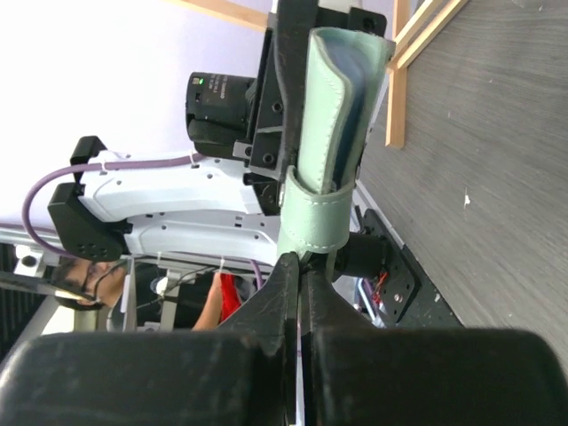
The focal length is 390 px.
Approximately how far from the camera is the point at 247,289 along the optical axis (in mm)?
962

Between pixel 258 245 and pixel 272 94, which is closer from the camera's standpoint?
pixel 272 94

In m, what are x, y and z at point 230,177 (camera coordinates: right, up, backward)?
(-0.049, 0.033, -0.364)

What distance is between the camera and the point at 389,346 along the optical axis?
1.29 inches

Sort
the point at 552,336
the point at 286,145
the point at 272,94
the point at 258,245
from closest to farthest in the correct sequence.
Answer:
the point at 286,145
the point at 272,94
the point at 552,336
the point at 258,245

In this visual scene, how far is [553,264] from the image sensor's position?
0.277 meters

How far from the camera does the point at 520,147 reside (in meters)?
0.331

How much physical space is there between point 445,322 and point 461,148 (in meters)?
0.190

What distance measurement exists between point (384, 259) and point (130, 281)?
0.495 meters

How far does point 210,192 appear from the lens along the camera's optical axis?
14.87 inches

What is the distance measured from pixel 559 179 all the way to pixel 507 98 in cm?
11.1

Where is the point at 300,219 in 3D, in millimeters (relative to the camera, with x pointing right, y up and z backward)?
(6, -2, -127)

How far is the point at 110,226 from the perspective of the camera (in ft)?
1.436

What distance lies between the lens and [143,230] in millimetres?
452

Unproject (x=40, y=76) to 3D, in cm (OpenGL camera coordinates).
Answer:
(-39.8, 22.3, -65.4)

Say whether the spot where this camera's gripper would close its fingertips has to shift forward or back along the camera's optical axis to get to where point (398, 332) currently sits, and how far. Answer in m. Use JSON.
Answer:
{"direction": "back", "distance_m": 0.115}

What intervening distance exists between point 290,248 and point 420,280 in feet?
1.143

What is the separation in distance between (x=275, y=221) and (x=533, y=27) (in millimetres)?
330

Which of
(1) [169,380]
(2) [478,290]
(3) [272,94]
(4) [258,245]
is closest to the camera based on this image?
(1) [169,380]

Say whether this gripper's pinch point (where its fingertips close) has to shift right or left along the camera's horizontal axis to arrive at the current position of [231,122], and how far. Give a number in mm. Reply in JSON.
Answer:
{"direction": "left", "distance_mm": 47}

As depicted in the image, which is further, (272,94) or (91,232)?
(91,232)

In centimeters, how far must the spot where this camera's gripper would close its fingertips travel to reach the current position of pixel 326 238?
2.7

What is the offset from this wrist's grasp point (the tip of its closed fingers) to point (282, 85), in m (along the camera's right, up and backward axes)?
(-0.007, 0.080, -0.035)

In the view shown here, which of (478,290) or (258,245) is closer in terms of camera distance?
(478,290)

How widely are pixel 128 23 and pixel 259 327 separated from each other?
68.2 cm

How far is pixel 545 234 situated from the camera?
289 millimetres

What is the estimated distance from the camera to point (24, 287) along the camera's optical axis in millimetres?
775
